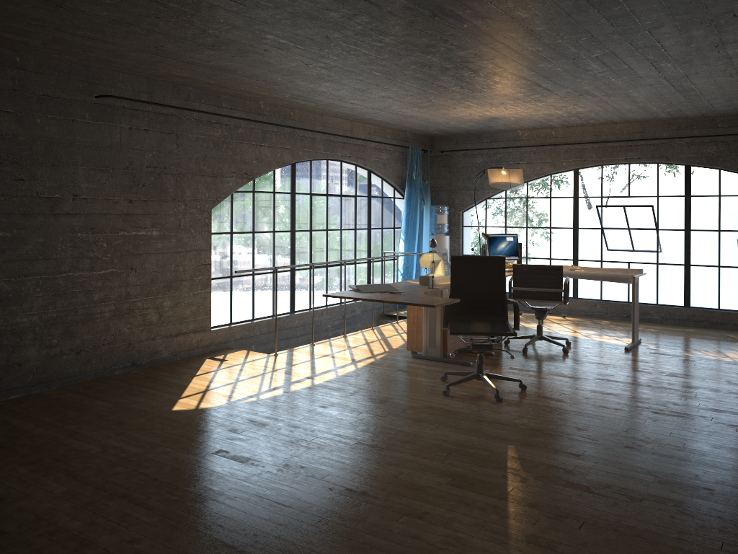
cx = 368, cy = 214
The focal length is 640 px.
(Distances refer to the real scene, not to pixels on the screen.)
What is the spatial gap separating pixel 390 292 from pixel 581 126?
478 centimetres

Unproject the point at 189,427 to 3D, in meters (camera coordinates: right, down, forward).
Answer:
(-1.13, 1.33, 3.99)

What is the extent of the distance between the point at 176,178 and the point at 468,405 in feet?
10.7

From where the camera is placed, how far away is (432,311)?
5846mm

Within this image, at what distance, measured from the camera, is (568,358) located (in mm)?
5940

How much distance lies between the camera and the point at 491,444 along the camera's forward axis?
3721 millimetres

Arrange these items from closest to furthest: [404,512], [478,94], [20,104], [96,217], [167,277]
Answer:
1. [404,512]
2. [20,104]
3. [96,217]
4. [167,277]
5. [478,94]

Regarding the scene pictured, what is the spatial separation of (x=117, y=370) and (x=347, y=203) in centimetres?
3488

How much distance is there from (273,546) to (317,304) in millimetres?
26338

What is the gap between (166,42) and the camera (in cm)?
436

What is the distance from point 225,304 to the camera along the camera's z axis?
22.4m

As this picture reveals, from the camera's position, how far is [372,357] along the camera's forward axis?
19.5ft

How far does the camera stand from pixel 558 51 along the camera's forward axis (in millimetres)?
4565

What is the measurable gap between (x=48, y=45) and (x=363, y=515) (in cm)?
375

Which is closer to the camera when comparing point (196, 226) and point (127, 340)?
point (127, 340)

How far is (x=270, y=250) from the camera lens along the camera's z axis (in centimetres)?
3842

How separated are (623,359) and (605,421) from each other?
1.96 metres

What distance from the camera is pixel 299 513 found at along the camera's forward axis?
2.85m

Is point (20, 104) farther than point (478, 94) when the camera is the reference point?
No

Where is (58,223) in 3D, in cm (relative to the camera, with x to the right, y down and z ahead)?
(-238, 7, 488)

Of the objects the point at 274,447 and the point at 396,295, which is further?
the point at 396,295

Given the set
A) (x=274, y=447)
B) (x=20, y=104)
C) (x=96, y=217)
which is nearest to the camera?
(x=274, y=447)

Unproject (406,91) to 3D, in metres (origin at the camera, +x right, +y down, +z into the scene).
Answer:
(0.36, -1.18, 6.11)
